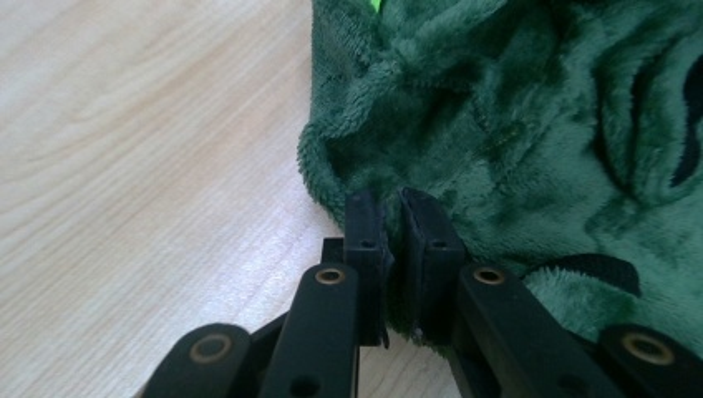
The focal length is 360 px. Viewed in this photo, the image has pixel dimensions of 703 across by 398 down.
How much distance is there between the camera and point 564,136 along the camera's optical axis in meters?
0.125

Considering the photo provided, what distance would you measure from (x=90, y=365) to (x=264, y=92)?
0.120 m

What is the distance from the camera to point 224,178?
142mm

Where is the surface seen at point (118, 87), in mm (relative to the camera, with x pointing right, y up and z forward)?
(-97, 47, 148)

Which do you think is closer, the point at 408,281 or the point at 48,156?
the point at 408,281

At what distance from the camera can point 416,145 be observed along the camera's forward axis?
11.2cm

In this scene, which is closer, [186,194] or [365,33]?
[365,33]

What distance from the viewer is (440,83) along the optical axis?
0.368 ft

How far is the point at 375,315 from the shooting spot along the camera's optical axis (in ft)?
0.260

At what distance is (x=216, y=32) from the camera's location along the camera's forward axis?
0.513ft

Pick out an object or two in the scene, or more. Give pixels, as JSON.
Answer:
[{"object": "fleece", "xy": [533, 125]}]

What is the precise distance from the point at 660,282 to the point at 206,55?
7.33 inches

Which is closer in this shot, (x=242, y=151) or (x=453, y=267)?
(x=453, y=267)

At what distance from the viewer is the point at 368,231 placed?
3.21 inches

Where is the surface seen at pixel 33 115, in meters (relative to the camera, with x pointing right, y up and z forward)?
(-0.128, 0.034, 0.144)

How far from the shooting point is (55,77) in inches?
5.82

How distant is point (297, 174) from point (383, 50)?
65mm

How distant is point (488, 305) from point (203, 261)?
10.8 cm
